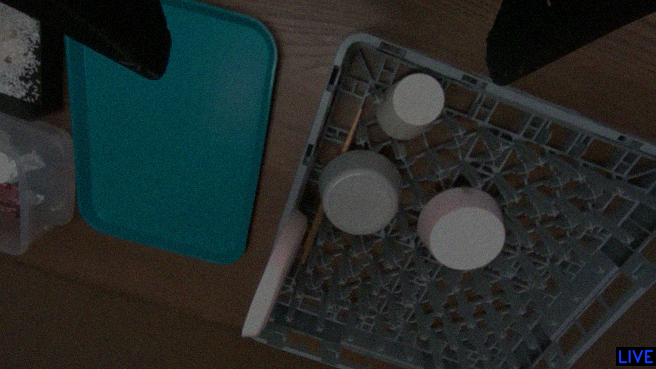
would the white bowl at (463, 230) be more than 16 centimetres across No.
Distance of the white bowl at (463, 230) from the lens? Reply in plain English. Maybe 44 centimetres.
